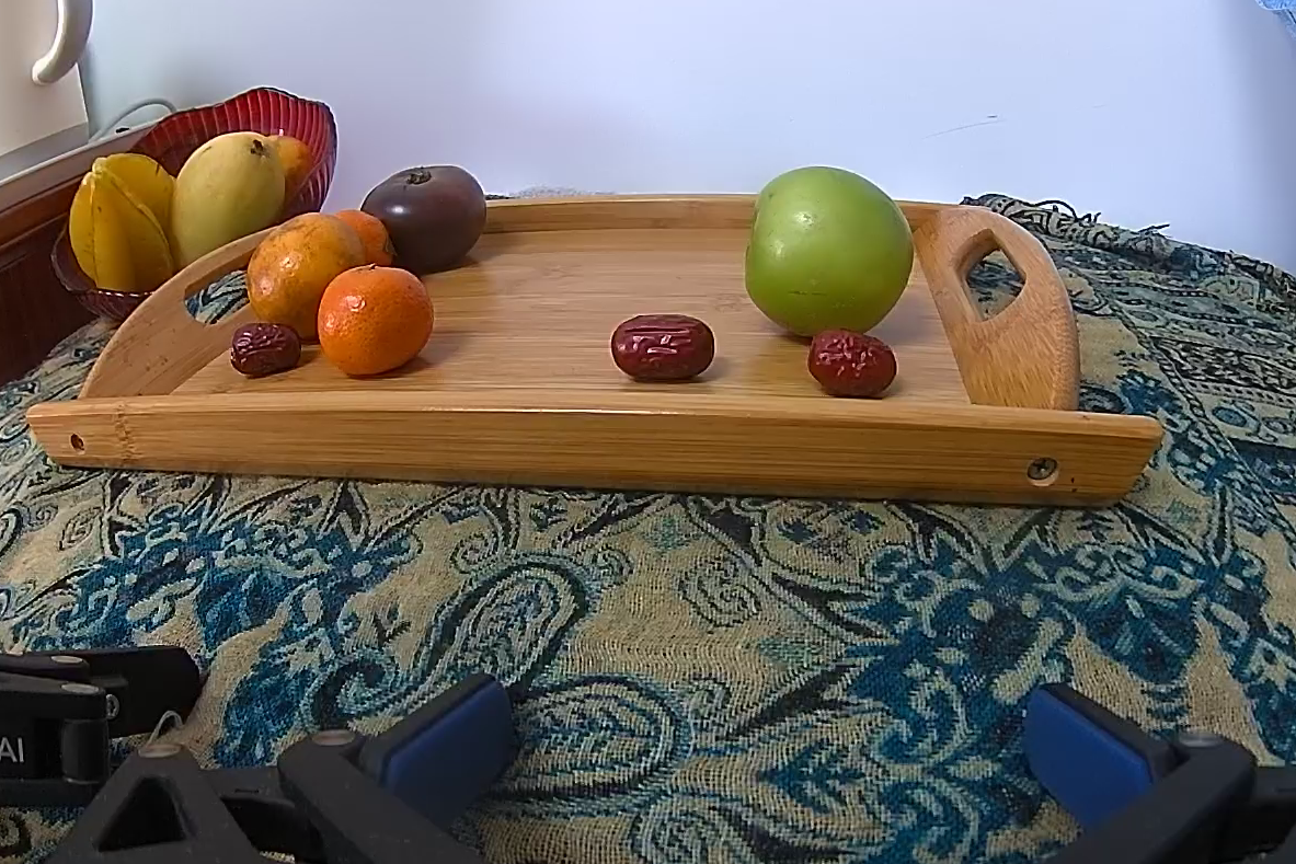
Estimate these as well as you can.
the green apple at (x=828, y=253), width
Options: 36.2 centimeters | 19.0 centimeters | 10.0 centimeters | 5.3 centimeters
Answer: 5.3 centimeters
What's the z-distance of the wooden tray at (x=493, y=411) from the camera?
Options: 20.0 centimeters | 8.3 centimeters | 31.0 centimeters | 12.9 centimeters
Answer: 20.0 centimeters
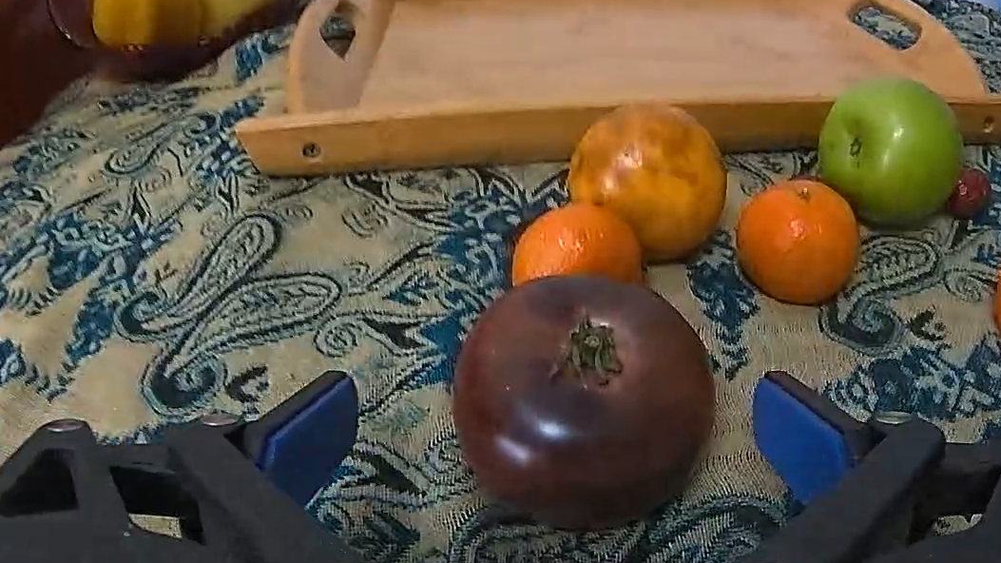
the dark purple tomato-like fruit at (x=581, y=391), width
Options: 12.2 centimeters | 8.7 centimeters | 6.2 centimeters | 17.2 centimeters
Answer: 6.2 centimeters
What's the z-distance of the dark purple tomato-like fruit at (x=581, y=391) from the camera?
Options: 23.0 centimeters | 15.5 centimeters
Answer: 15.5 centimeters
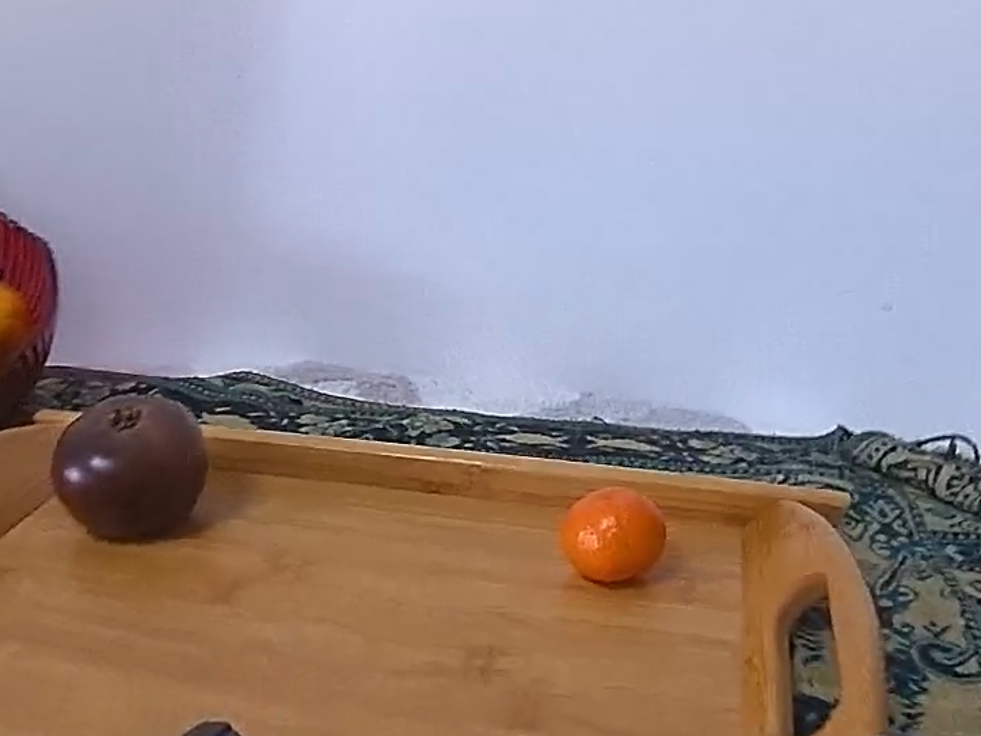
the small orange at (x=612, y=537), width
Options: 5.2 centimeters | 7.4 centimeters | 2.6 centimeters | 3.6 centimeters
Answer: 3.6 centimeters
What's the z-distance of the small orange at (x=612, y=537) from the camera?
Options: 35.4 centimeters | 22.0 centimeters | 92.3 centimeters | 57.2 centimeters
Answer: 35.4 centimeters
